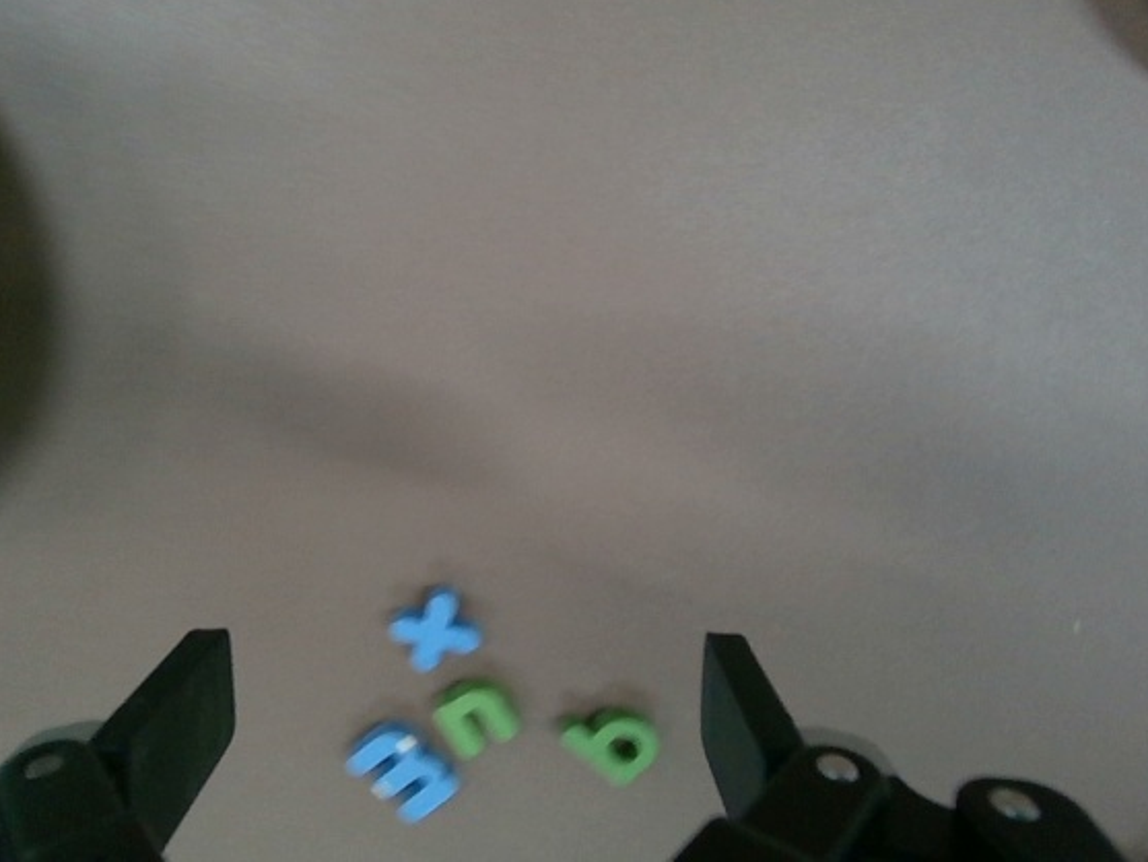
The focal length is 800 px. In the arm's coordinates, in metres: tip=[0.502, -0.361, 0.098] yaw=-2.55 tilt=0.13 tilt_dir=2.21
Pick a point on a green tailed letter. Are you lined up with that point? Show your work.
Green tailed letter: pixel (611, 743)
Going straight down, the gripper lands at: (484, 491)
Gap right in the picture ≈ 0.043 m
Gap up in the picture ≈ -0.099 m
Picture right, in the arm's axes = (cos(yaw), sin(yaw)) = (cos(-2.55), sin(-2.55)) = (-0.830, -0.558)
Picture up, in the arm's axes = (-sin(yaw), cos(yaw)) = (0.558, -0.830)
Move = gap right * picture right + gap up * picture up = 0.043 * (-0.830, -0.558) + (-0.099) * (0.558, -0.830) = (-0.091, 0.058) m
New position = tip + move = (0.502, -0.361) + (-0.091, 0.058) = (0.411, -0.303) m
Length of the move = sqrt((-0.091)^2 + 0.058^2) = 0.108 m
Lined up (within 0.02 m)? 0.108 >= 0.02, so no
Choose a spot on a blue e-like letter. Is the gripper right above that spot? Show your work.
Blue e-like letter: pixel (402, 768)
Going straight down, the gripper lands at: (484, 491)
Gap right in the picture ≈ -0.033 m
Gap up in the picture ≈ -0.104 m
Picture right, in the arm's axes = (cos(yaw), sin(yaw)) = (cos(-2.55), sin(-2.55)) = (-0.830, -0.558)
Picture up, in the arm's axes = (-sin(yaw), cos(yaw)) = (0.558, -0.830)
Move = gap right * picture right + gap up * picture up = -0.033 * (-0.830, -0.558) + (-0.104) * (0.558, -0.830) = (-0.031, 0.105) m
New position = tip + move = (0.502, -0.361) + (-0.031, 0.105) = (0.471, -0.256) m
Length of the move = sqrt((-0.031)^2 + 0.105^2) = 0.109 m
Lined up (within 0.02 m)? 0.109 >= 0.02, so no
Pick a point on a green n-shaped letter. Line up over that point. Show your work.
Green n-shaped letter: pixel (477, 714)
Going straight down, the gripper lands at: (484, 491)
Gap right in the picture ≈ -0.005 m
Gap up in the picture ≈ -0.087 m
Picture right, in the arm's axes = (cos(yaw), sin(yaw)) = (cos(-2.55), sin(-2.55)) = (-0.830, -0.558)
Picture up, in the arm's axes = (-sin(yaw), cos(yaw)) = (0.558, -0.830)
Move = gap right * picture right + gap up * picture up = -0.005 * (-0.830, -0.558) + (-0.087) * (0.558, -0.830) = (-0.044, 0.075) m
New position = tip + move = (0.502, -0.361) + (-0.044, 0.075) = (0.458, -0.286) m
Length of the move = sqrt((-0.044)^2 + 0.075^2) = 0.087 m
Lined up already (within 0.02 m)? 0.087 >= 0.02, so no
